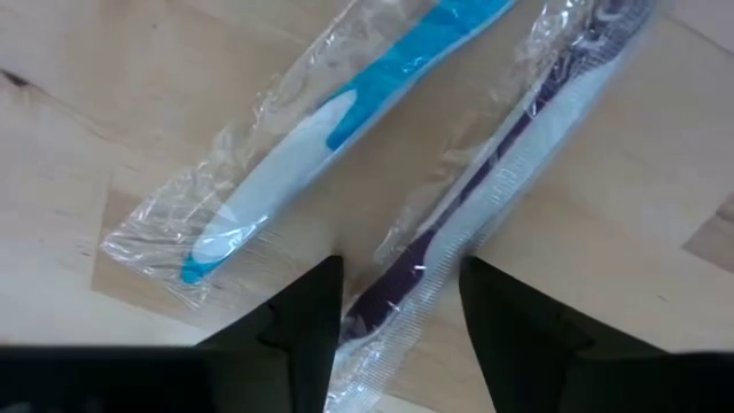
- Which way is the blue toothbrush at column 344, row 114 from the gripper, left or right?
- left
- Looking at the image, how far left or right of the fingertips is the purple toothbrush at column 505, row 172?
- 0.020 m to the right
